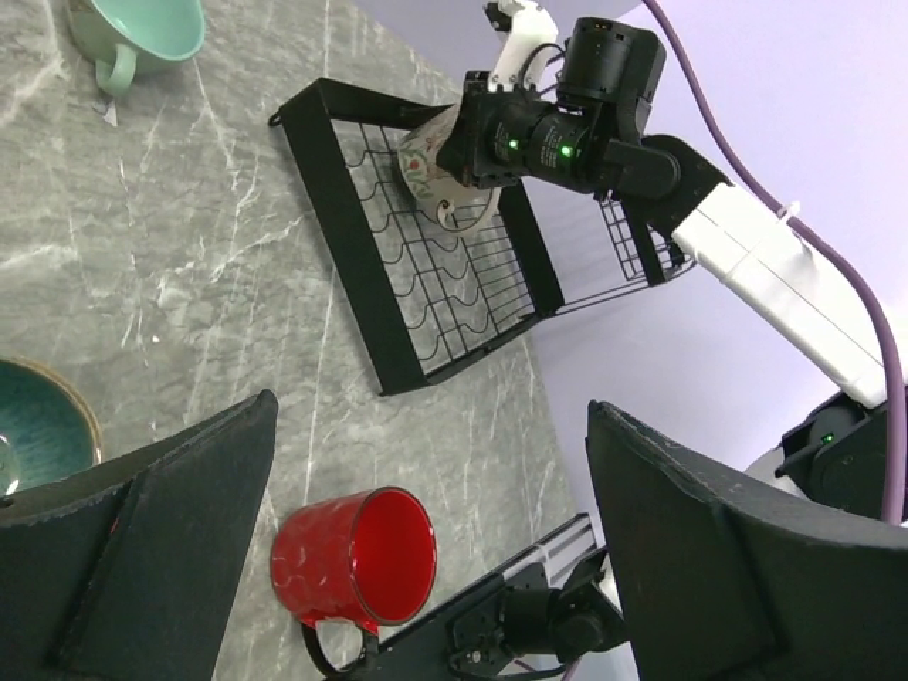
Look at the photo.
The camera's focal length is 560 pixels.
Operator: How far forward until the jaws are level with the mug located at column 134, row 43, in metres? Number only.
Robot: 0.28
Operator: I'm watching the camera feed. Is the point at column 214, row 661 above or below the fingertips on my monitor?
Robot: below
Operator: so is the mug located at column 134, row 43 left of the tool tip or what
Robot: yep
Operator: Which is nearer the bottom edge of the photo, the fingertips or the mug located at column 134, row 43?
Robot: the fingertips
